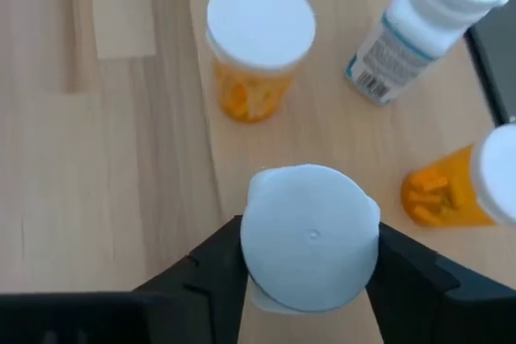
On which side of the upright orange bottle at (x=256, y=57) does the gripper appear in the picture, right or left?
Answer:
Right
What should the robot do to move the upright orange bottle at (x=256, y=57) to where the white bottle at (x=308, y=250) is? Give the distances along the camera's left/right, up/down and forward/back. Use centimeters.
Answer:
Right: 1.7 centimetres, then down: 6.6 centimetres, then back: 3.9 centimetres
